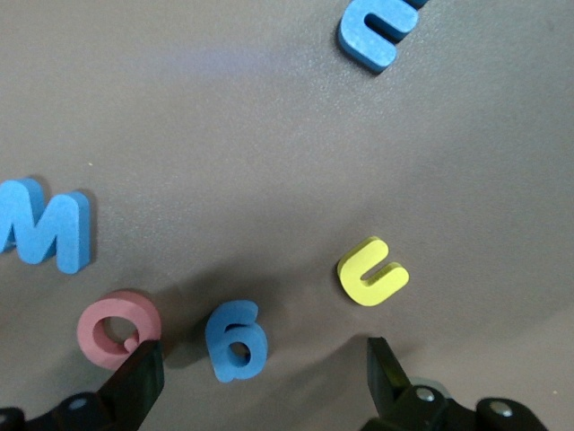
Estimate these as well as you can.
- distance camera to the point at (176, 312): 14.9 cm.
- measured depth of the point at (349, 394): 15.7 cm.
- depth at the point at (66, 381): 15.5 cm.
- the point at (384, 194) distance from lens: 14.0 cm.
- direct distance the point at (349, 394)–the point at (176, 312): 8.6 cm.
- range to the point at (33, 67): 13.1 cm.
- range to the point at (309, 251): 14.5 cm.
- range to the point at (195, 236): 14.3 cm.
